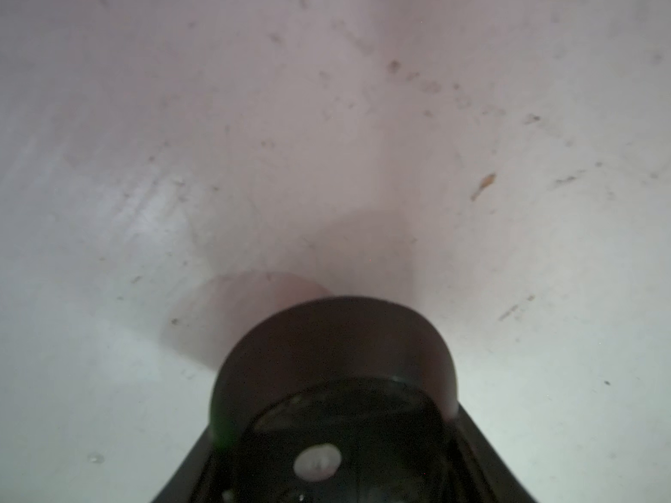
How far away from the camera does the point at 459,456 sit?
6.6 cm

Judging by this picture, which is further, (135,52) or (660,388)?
(660,388)

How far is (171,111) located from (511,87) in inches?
3.85

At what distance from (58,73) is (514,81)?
0.394 feet

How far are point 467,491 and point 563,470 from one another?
0.605 ft

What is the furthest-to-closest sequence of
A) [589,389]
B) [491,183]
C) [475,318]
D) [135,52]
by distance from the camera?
[589,389]
[475,318]
[491,183]
[135,52]

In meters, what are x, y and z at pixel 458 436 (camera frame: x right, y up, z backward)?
(0.031, -0.043, -0.070)

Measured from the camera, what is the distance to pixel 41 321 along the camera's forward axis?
0.295 feet

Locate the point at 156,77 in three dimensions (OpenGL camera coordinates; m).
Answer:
(-0.043, 0.040, -0.073)

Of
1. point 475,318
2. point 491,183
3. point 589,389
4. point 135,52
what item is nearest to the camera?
point 135,52

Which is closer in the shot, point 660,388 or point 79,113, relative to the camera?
point 79,113

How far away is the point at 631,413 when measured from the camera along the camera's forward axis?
0.540ft

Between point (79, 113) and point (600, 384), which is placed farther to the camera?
point (600, 384)

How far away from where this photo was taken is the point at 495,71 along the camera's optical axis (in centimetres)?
8.3

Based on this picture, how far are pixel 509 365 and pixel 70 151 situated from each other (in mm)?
172

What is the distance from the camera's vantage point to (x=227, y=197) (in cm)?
8.5

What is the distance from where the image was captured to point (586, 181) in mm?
101

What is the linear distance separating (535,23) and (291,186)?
0.09 metres

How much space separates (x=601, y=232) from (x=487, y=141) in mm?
69

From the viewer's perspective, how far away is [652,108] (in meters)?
0.10

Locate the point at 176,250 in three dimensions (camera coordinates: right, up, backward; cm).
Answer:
(-4.6, 0.0, -8.9)

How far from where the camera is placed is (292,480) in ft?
0.21

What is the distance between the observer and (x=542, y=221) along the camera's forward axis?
0.10 meters
